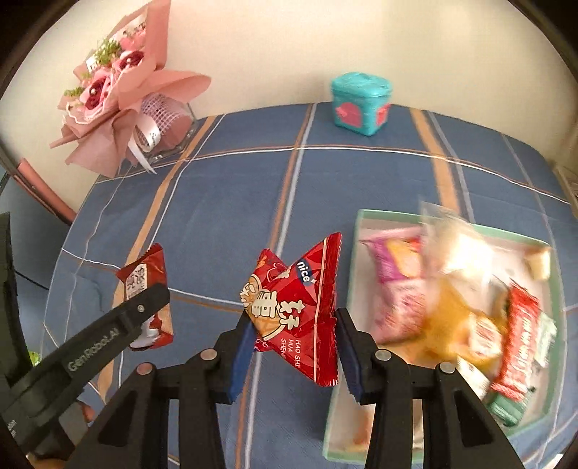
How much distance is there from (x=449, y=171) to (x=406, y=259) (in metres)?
0.198

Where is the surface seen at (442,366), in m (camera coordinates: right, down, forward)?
(0.056, 0.042, 0.061)

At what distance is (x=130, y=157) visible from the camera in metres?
0.297

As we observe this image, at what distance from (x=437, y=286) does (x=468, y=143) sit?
0.316m

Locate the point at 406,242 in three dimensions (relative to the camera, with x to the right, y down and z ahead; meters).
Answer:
(0.095, -0.009, 0.169)

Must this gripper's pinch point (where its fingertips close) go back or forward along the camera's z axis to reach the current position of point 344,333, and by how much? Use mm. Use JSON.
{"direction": "back", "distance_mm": 40}

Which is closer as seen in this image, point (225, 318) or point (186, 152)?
point (225, 318)

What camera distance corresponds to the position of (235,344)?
80 millimetres

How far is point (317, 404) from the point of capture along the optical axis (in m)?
0.167

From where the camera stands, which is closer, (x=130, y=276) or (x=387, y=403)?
(x=387, y=403)

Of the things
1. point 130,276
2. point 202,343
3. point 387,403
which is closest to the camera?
point 387,403

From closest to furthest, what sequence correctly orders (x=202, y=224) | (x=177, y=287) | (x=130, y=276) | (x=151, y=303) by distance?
(x=151, y=303) < (x=130, y=276) < (x=177, y=287) < (x=202, y=224)

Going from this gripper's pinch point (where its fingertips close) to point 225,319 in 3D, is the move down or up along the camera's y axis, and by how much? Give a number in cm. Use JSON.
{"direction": "down", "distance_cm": 3.2}

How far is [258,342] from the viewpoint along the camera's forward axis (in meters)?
0.101

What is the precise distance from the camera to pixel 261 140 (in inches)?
12.95

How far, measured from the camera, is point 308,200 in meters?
0.259

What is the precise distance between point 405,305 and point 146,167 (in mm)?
428

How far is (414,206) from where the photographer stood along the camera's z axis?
23.1 cm

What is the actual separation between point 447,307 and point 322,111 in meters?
0.379

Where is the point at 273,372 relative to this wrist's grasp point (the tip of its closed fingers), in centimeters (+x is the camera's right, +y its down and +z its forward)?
(-1.9, 7.4, 5.8)

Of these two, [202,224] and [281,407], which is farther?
[202,224]

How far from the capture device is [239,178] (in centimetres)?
29.7

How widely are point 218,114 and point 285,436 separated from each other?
1.893 feet

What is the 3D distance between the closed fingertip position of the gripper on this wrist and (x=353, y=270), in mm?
79

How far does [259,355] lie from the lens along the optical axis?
196mm

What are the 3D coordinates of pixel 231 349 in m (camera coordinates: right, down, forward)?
(-0.024, 0.037, 0.078)

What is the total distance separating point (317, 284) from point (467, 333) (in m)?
0.123
